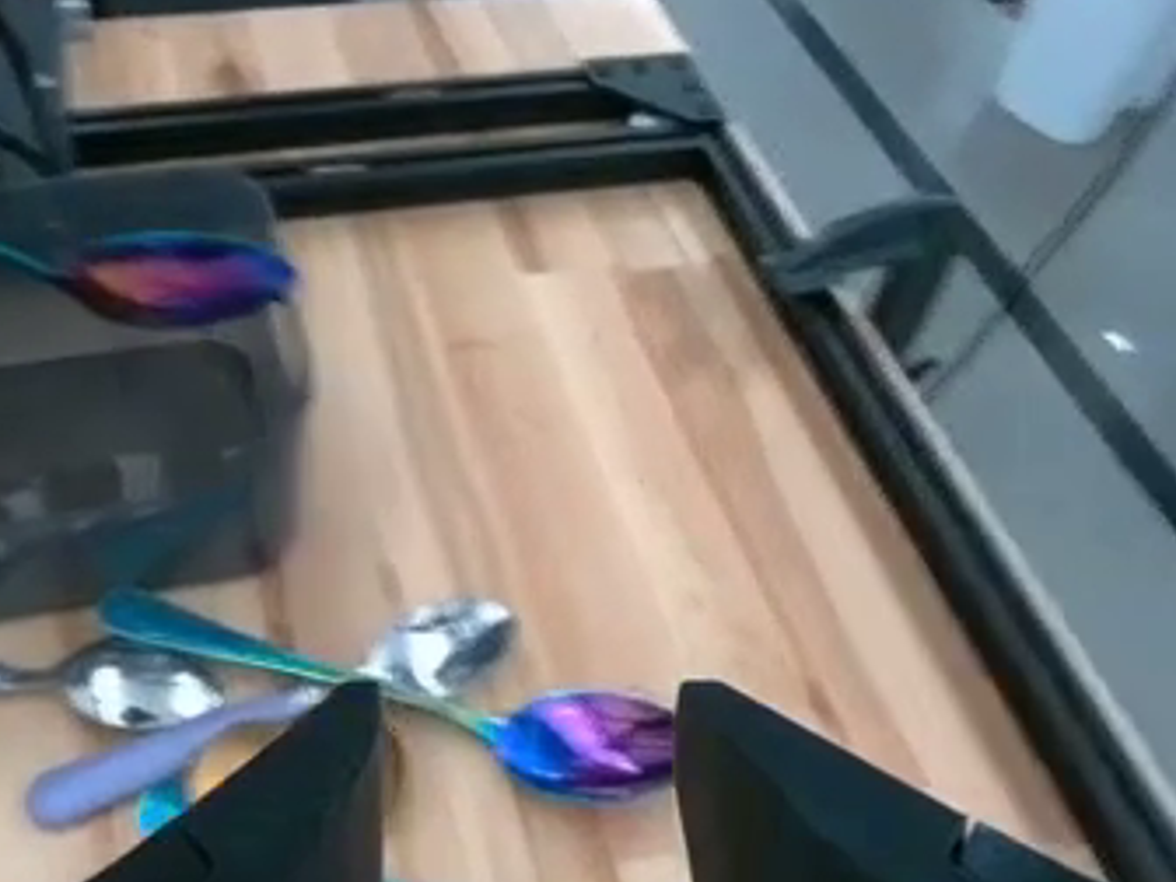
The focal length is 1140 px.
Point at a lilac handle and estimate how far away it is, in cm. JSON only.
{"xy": [78, 789], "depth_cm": 36.0}
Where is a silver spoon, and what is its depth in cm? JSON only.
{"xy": [134, 684], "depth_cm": 38.1}
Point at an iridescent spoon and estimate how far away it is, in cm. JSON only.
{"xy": [582, 743], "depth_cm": 36.8}
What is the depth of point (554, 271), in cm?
53.5
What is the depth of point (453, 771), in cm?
37.9
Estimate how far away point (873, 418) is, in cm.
47.2
